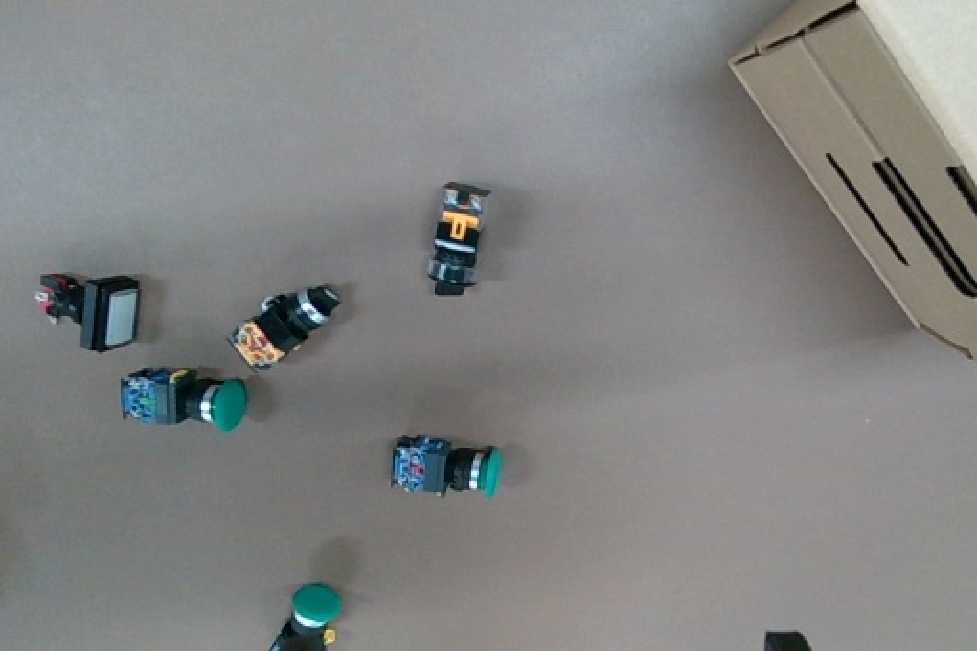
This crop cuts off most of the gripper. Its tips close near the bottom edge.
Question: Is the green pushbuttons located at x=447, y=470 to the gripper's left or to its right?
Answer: To center on the green pushbuttons located at x=447, y=470, the arm must translate left.

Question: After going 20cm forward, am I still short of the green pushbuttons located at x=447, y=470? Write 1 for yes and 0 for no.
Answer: 1

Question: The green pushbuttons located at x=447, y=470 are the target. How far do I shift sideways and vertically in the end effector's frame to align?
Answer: The in-plane displacement from the gripper axis to the green pushbuttons located at x=447, y=470 amounts to 9.8cm to the left and 5.7cm down.

